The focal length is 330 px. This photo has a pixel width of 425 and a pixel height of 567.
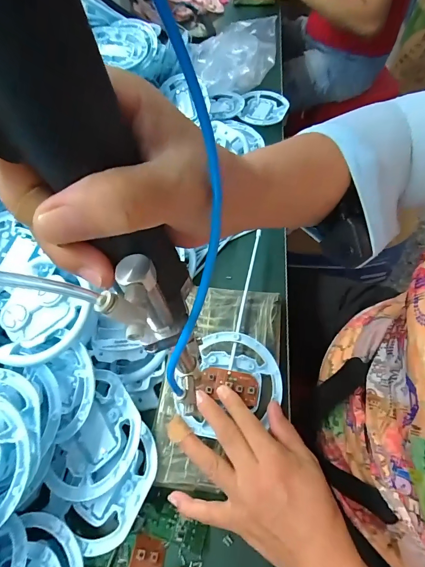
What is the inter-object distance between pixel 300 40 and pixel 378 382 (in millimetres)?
1165

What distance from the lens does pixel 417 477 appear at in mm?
222

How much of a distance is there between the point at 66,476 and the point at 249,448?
0.171 m

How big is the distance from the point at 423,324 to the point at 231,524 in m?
0.225

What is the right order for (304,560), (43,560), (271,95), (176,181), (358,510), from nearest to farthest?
1. (176,181)
2. (304,560)
3. (43,560)
4. (358,510)
5. (271,95)

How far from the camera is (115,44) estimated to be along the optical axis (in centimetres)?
48.6

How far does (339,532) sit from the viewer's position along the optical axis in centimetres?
27.1

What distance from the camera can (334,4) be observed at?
0.736m

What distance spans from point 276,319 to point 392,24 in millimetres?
1035

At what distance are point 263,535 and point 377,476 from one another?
0.351 ft

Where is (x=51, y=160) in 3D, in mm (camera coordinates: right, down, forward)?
(-54, -42, 109)

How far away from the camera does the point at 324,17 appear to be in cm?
77.6

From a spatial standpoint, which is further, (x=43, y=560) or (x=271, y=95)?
(x=271, y=95)

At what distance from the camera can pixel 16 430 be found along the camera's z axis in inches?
11.19

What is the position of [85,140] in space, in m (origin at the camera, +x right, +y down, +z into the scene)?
(-0.042, -0.049, 0.108)

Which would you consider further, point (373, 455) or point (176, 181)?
point (373, 455)

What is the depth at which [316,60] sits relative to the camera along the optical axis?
997 mm

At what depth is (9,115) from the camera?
95 mm

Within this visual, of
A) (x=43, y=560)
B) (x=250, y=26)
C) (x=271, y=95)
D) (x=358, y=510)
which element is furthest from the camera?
(x=250, y=26)

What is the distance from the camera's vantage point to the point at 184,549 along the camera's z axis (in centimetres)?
31.5

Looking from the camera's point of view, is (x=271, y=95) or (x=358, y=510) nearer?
(x=358, y=510)

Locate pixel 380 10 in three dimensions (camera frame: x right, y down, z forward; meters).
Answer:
(0.443, -0.721, 0.765)
